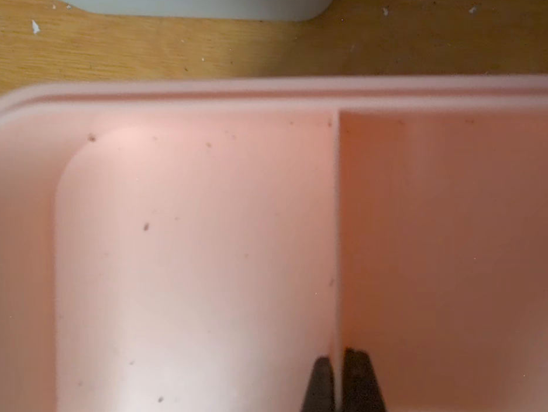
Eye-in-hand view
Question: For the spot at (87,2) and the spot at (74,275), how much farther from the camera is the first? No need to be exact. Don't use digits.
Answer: Nine centimetres

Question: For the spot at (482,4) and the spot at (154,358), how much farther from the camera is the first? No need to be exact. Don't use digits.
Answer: Eight centimetres

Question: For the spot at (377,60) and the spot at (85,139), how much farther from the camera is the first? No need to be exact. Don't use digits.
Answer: Ten centimetres

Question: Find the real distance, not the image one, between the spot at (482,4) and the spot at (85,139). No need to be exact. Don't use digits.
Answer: Twenty centimetres

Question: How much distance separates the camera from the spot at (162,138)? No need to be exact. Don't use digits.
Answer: Ten centimetres

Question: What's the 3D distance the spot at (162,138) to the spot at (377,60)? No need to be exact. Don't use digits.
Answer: Fourteen centimetres

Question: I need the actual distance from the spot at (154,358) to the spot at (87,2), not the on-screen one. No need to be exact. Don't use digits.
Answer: Seventeen centimetres

